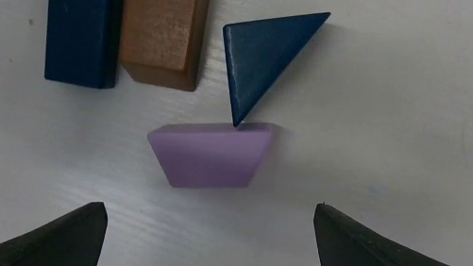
If this photo were rotated 90 degrees clockwise, would the blue bar be below or above the blue triangle? Return JSON.
Answer: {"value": "above"}
If the photo is rotated 180 degrees, on which side of the blue triangle does the blue bar appear, right or left? Return JSON.
Answer: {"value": "right"}
Scanning this image left to right, as in English, would you reach the brown-orange block located at column 160, row 26 after or before the centre? Return JSON.
Answer: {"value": "before"}
With image rows numbered from the top starting at zero, is the row number of the blue triangle smaller than that of the lavender trapezoid? Return JSON.
Answer: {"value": "yes"}
